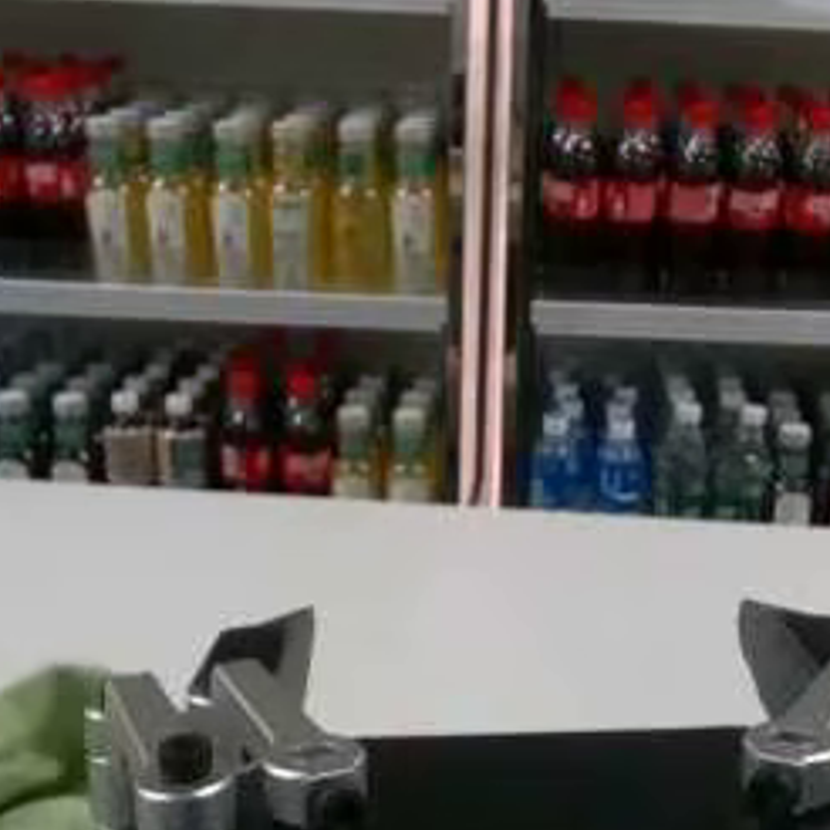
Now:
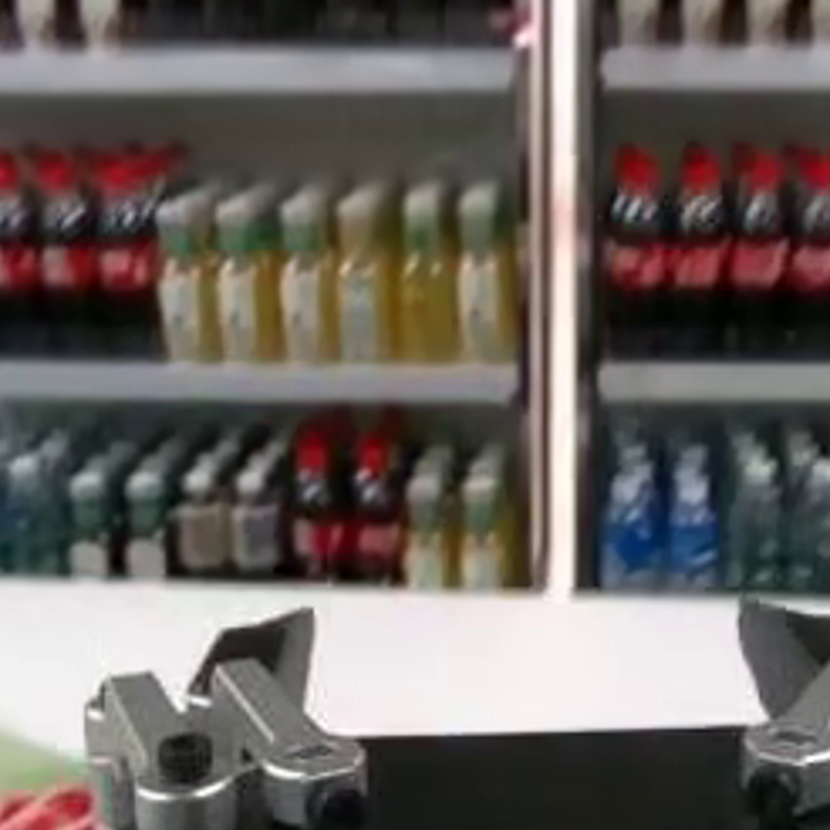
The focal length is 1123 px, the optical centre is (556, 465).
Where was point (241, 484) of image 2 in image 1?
[169, 406]
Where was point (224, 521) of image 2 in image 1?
[151, 443]
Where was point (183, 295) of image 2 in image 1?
[112, 211]
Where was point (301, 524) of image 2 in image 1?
[229, 448]
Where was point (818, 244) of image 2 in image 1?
[754, 187]
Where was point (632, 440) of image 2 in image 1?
[566, 377]
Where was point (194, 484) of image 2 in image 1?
[121, 405]
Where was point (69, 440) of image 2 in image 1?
out of view
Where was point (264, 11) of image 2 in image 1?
out of view
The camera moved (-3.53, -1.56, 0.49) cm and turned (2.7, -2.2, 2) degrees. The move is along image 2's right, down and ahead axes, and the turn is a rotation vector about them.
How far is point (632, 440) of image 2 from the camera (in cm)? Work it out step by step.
In image 1: (566, 377)
Lens distortion: small
Without the rotation = (566, 377) rotated by (-2.7, 2.2, -2) degrees = (607, 429)
Shift in x = 607 - 632 = -25 px
Pixels from centre = 607 - 556 = 51 px
Depth = (focal length * move right - pixels from centre * move ahead) / shift = (1123 * (-3.53) - 51 * 0.49) / (-25) = (-3964.19 - 24.99) / (-25) = -3989.18 / (-25) = 159.6 cm
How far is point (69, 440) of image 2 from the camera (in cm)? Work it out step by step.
In image 1: out of view, so can't triangulate
Depth ~ 154.8 cm
